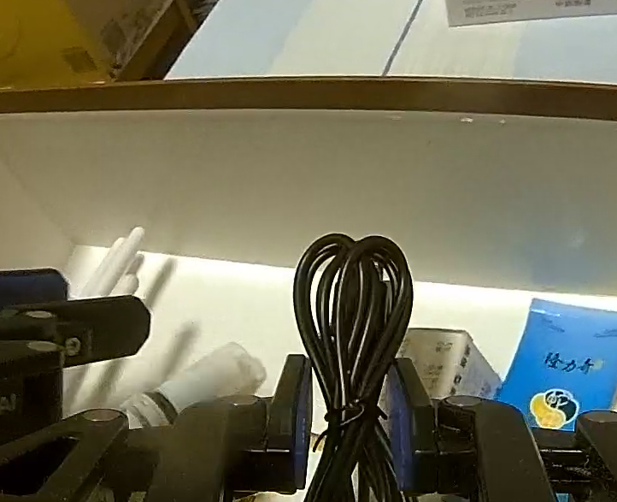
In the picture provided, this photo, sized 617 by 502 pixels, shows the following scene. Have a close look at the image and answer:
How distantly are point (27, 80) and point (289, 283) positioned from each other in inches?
37.15

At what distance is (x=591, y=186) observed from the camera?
190 mm

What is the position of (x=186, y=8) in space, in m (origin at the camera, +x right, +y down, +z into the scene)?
(-0.253, -0.488, 1.221)

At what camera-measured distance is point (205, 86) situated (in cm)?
20.5

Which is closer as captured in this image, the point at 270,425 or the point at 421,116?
the point at 270,425

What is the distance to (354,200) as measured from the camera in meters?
0.233

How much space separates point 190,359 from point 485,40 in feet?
0.799

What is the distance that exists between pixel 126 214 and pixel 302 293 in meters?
0.158

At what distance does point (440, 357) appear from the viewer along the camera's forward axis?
0.683ft

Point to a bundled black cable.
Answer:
(351, 313)

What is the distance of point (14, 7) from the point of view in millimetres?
896

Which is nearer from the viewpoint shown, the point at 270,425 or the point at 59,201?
the point at 270,425

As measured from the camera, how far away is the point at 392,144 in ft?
0.657

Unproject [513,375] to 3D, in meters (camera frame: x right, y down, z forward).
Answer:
(0.077, 0.048, 0.231)

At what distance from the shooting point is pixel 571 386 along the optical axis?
0.219 meters

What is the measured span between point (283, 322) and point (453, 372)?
98mm

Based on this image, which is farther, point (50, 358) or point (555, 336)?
point (555, 336)

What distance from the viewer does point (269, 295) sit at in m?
0.291
